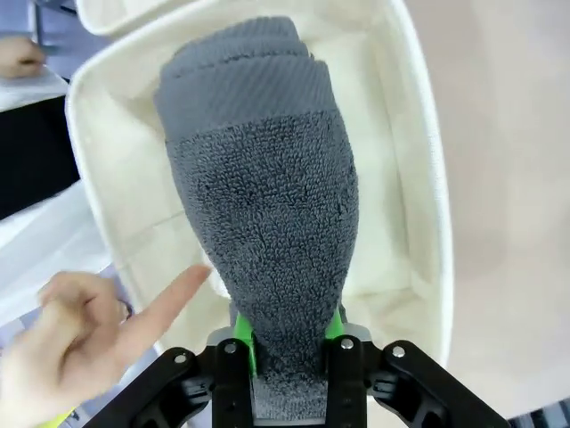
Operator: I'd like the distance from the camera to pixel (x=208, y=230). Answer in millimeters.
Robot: 106 mm.
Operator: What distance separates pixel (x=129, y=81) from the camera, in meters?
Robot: 0.211 m.
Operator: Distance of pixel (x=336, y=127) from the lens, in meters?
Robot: 0.107 m.
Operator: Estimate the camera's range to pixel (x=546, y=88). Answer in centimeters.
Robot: 22.0 cm.
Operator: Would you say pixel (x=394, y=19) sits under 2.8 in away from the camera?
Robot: Nope.
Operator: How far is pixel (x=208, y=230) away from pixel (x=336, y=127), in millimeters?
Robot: 56 mm.
